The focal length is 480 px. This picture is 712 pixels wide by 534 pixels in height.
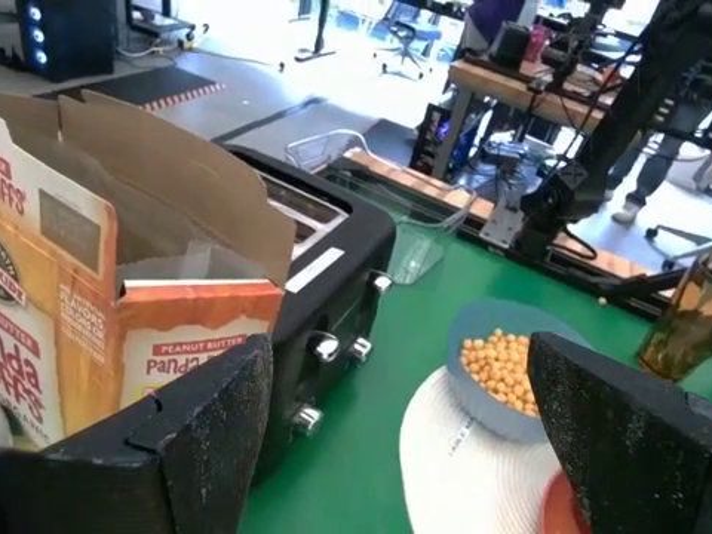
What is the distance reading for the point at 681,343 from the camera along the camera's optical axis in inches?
23.72

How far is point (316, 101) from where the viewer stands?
3588 mm

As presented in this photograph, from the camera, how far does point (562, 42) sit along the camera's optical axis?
72.41 inches

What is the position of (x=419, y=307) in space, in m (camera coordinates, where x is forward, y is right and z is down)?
(0.648, 0.085, 0.055)

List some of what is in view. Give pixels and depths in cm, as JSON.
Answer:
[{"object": "tinted cup", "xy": [702, 309], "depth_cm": 57.6}]

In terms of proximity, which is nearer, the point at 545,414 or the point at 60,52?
the point at 545,414

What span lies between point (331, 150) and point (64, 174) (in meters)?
0.65

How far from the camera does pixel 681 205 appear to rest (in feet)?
10.93

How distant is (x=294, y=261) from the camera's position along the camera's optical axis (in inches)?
14.93

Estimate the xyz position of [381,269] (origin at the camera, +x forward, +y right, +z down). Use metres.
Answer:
(0.462, 0.025, 0.002)

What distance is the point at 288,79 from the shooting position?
152.71 inches

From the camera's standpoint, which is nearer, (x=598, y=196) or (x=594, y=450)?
(x=594, y=450)

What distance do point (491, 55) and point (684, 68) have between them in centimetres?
176.6

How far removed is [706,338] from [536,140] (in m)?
2.79

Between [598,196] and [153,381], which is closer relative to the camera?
[153,381]

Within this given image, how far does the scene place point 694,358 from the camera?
604mm

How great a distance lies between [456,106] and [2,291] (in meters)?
2.21

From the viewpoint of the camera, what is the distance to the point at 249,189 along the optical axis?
0.20 metres
